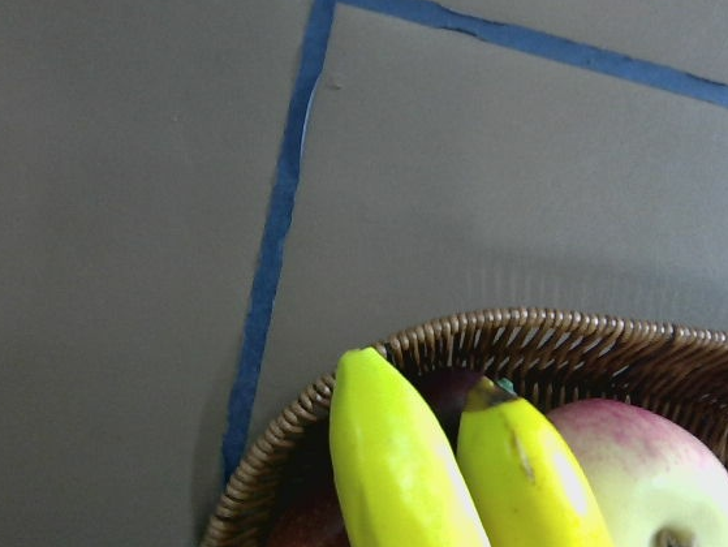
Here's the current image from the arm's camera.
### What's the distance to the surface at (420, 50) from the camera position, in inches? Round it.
About 10 in.

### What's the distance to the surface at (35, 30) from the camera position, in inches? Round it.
About 9 in.

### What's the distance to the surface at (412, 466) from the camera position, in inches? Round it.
About 6 in.

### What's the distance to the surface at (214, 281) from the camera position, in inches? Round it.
About 10 in.

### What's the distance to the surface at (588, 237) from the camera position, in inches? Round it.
About 10 in.

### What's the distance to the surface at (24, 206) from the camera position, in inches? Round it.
About 9 in.

